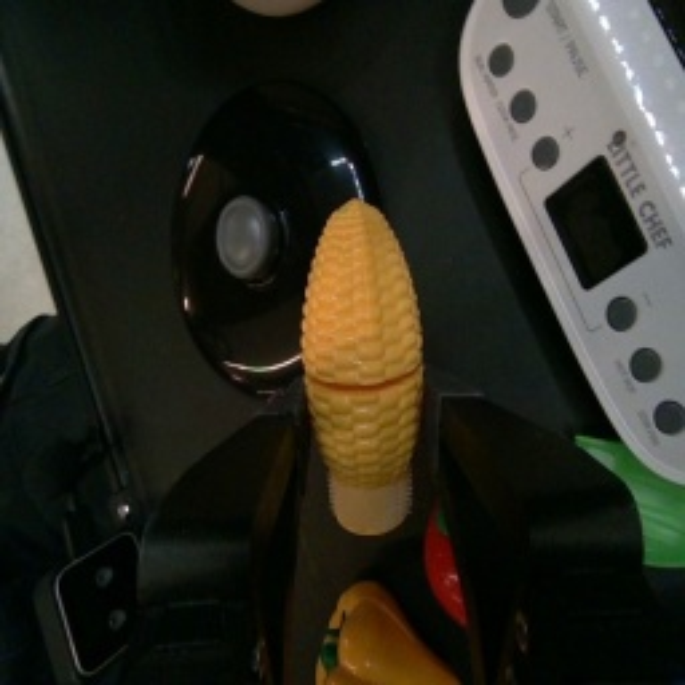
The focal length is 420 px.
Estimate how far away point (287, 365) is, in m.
0.201
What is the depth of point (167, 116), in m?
0.244
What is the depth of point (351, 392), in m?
0.115
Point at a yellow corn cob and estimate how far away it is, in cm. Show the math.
Location: (359, 325)
Edges: (306, 367), (421, 367)
Size in pixels = 421 − 306 = 115 px
Actual size ≈ 3.3 cm
Distance = focal length × actual size ÷ size in pixels = 420 × 3.3 ÷ 115 = 12.1 cm
